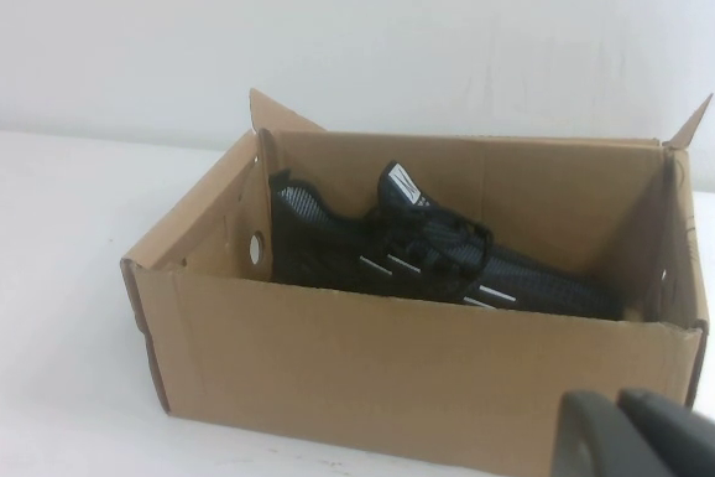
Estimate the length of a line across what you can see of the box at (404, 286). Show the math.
Physical span ≈ 31.6 cm
Edge pixels: (125, 282), (702, 291)
Apparent span = √((702 - 125)² + (291 - 282)²) = 577 px
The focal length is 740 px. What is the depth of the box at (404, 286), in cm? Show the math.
Depth = focal length · physical span / apparent span = 740 · 31.6 / 577 = 40.5 cm
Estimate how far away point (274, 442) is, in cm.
48.5
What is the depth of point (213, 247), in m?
0.539
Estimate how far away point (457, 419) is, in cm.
41.8
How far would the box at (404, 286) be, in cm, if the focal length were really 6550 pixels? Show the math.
Depth = focal length · physical span / apparent span = 6550 · 31.6 / 577 = 358.7 cm
